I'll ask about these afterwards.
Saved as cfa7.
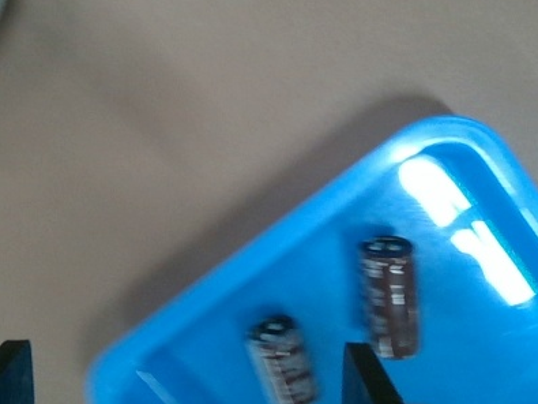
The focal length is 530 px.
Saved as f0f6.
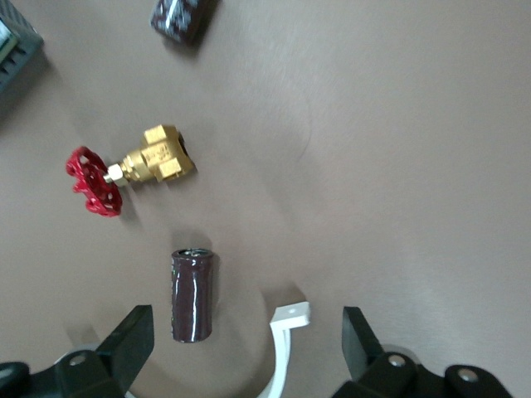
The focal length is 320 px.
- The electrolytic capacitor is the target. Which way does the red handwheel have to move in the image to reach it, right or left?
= right
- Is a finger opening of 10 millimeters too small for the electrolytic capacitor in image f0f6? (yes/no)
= Yes
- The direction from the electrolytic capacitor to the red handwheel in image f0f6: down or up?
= up
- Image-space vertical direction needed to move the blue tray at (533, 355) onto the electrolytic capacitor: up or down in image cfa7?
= up
